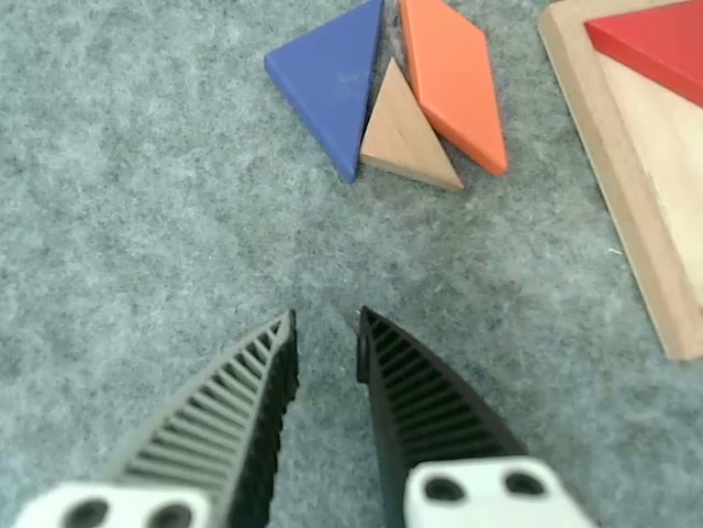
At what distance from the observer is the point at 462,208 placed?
160mm

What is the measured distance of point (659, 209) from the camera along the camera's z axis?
15.9 cm

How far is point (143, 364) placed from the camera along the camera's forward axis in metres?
0.146

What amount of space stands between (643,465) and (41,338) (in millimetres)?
180

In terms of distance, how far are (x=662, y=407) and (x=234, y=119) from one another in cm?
16.0

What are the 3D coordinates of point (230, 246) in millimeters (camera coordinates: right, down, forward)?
(-37, -6, 155)

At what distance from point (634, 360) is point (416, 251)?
2.88 inches

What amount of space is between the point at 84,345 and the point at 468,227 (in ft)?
0.401

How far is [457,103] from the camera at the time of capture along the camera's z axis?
155 mm

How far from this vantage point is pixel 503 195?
0.161 metres

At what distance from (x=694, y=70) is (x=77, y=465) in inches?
8.86

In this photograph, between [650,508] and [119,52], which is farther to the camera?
[119,52]

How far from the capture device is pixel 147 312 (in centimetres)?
15.0

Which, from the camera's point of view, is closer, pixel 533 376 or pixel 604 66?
pixel 533 376

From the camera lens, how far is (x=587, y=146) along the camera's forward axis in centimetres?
16.3

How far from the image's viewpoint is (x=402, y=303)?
0.152 metres

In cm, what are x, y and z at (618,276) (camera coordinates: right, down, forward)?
(8.5, 0.3, 15.7)

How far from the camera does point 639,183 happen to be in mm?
160

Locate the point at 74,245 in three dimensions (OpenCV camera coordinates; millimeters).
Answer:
(-85, -6, 154)
